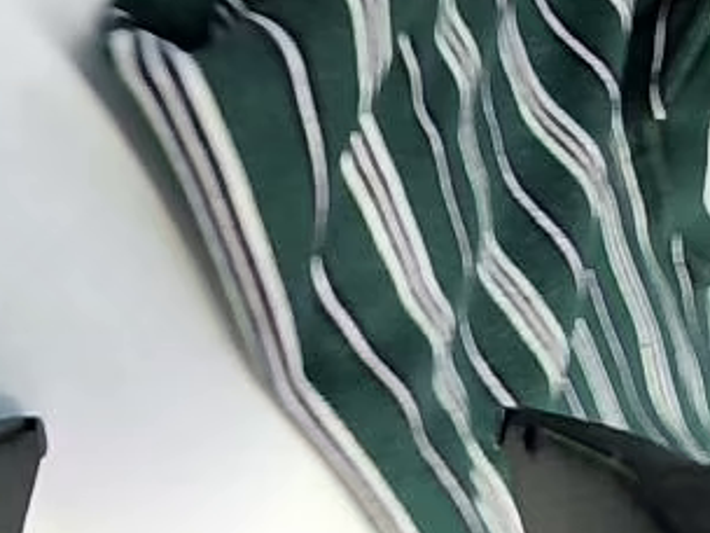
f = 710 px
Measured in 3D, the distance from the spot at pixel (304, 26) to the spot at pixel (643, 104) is 7.9 in.
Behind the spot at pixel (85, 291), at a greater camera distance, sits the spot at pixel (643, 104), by 6.8 in.
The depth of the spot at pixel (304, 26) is 4.4 in.
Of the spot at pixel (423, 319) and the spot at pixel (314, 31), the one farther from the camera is the spot at pixel (423, 319).
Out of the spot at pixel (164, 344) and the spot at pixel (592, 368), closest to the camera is the spot at pixel (164, 344).
